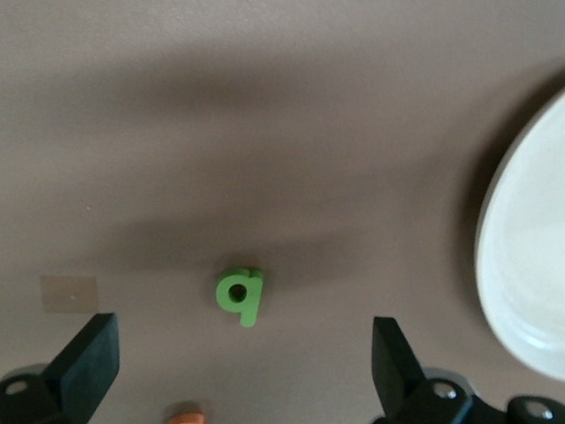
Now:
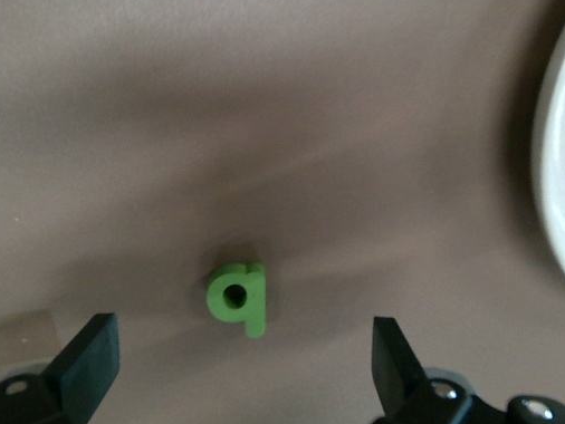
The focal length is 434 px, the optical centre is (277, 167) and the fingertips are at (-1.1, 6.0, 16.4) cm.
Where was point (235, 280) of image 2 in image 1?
[239, 281]
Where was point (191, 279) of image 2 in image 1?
[206, 272]
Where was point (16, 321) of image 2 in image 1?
[69, 281]
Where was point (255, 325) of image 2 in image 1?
[248, 316]
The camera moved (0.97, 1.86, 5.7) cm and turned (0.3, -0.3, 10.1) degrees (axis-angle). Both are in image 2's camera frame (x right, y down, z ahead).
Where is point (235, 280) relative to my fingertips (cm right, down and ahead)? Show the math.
Same point in image 1: (239, 281)
Lens distortion: small
Without the rotation = (239, 281) rotated by (-0.3, 0.3, -10.1) degrees = (262, 288)
Parallax in x = 262 − 235 = 27 px
Pixels from centre = 262 − 277 = -15 px
Depth = (focal length × move right − pixels from centre × move ahead) ÷ parallax = (434 × 0.97 − (-15) × 5.7) ÷ 27 = (420.98 − (-85.5)) ÷ 27 = 506.48 ÷ 27 = 18.8 cm
Right of the camera = (x − centre x) × depth ÷ focal length = (235 − 277) × 18.8 ÷ 434 = -1.8 cm
Down from the camera = (y − centre y) × depth ÷ focal length = (280 − 167) × 18.8 ÷ 434 = 4.9 cm
From the fingertips = (right, down, depth) − fingertips = (-1.8, 4.9, 18.8) − (-1.1, 6.0, 16.4) = (-0.7, -1.1, 2.4) cm
Between the fingers? no
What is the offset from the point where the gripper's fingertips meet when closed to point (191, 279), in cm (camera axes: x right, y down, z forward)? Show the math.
Same point in image 1: (206, 272)
Lens distortion: small
Without the rotation = (206, 272) rotated by (-0.3, 0.3, -10.1) degrees = (228, 285)
Parallax in x = 228 − 191 = 37 px
Pixels from centre = 228 − 277 = -49 px
Depth = (focal length × move right − pixels from centre × move ahead) ÷ parallax = (434 × 0.97 − (-49) × 5.7) ÷ 37 = (420.98 − (-279.3)) ÷ 37 = 700.28 ÷ 37 = 18.9 cm
Right of the camera = (x − centre x) × depth ÷ focal length = (191 − 277) × 18.9 ÷ 434 = -3.7 cm
Down from the camera = (y − centre y) × depth ÷ focal length = (279 − 167) × 18.9 ÷ 434 = 4.9 cm
From the fingertips = (right, down, depth) − fingertips = (-3.7, 4.9, 18.9) − (-1.1, 6.0, 16.4) = (-2.6, -1.1, 2.5) cm
Between the fingers? no
